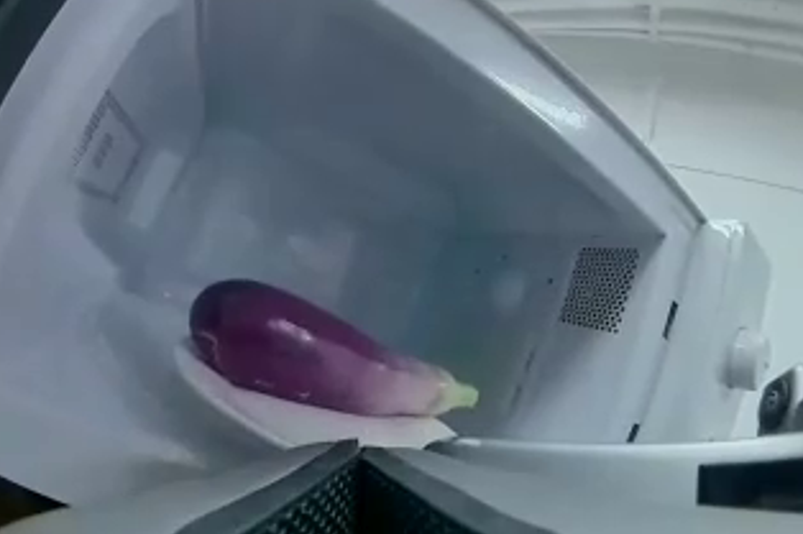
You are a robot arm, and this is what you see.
To fit around the purple eggplant, the fingers should spread 38mm.
The white plate is at a depth of 151mm.
Looking through the camera, the purple eggplant is about 152mm away.
